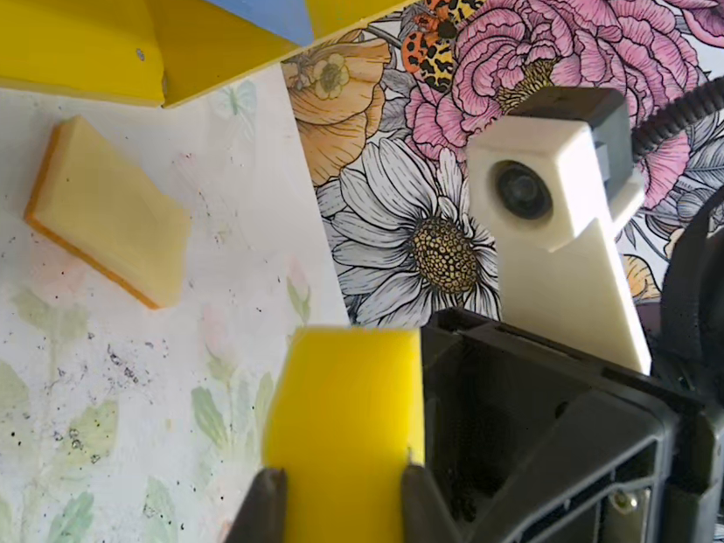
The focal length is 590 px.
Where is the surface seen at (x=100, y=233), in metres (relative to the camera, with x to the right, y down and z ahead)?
(-0.159, -0.024, 0.355)

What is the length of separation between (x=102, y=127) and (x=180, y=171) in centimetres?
8.5

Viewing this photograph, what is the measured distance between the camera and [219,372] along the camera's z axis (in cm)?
47.3

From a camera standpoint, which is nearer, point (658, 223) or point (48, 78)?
point (48, 78)

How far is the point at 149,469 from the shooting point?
0.379 m

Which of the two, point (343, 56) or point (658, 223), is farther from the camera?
point (343, 56)

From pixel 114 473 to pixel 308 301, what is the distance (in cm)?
32.9

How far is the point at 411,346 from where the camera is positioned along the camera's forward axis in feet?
0.393

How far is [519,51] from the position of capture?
2.466 feet

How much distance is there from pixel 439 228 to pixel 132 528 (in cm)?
54.7

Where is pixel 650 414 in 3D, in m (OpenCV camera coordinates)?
(0.078, 0.035, 0.171)

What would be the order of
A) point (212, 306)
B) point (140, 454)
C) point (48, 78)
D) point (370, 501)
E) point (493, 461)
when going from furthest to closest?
1. point (212, 306)
2. point (140, 454)
3. point (48, 78)
4. point (493, 461)
5. point (370, 501)

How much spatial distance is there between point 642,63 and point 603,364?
0.641 m

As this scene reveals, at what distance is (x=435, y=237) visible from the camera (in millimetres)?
814

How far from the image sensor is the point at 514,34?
751 mm

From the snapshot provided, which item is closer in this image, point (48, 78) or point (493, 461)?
point (493, 461)

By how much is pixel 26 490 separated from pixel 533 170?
27.5cm

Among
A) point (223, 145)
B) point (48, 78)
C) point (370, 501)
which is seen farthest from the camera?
point (223, 145)

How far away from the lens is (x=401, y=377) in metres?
0.113

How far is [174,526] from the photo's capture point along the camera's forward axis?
39.0 centimetres

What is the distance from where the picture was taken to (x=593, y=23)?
0.723 metres

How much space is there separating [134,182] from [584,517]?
0.321m

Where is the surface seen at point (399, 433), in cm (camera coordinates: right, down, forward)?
(0.6, 2.4, 10.4)
